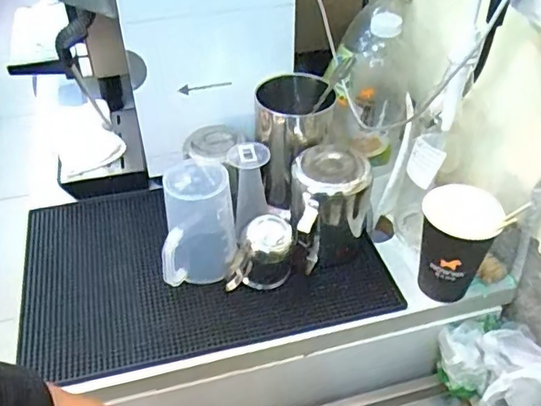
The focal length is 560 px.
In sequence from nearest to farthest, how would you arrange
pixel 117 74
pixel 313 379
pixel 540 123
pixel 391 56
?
pixel 540 123 → pixel 313 379 → pixel 391 56 → pixel 117 74

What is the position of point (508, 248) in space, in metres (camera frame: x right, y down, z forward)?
(0.299, 0.057, 0.704)

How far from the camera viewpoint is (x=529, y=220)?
66.1cm

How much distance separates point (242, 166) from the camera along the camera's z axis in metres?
0.671

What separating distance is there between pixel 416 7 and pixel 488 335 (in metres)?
0.490

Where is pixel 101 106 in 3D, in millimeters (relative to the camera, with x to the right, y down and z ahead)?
(-285, -163, 943)

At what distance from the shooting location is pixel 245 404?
0.696 m

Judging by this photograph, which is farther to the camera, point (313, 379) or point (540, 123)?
point (313, 379)

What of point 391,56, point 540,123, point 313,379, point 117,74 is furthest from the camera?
point 117,74

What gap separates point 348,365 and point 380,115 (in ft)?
1.129

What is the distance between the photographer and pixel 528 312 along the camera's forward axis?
708mm

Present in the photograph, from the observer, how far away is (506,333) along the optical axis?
65.4cm

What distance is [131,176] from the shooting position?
0.829m

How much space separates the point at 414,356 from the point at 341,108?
37.4 cm

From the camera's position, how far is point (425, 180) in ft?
2.243

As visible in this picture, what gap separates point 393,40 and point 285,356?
0.453 meters

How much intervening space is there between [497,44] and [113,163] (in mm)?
547

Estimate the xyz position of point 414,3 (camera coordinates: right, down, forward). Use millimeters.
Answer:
(219, -305, 853)

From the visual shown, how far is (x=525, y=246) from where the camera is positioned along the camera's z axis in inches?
26.70

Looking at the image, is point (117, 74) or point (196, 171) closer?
point (196, 171)

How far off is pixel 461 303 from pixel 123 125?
599mm

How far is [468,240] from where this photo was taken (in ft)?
2.023

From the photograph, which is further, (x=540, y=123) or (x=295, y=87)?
(x=295, y=87)
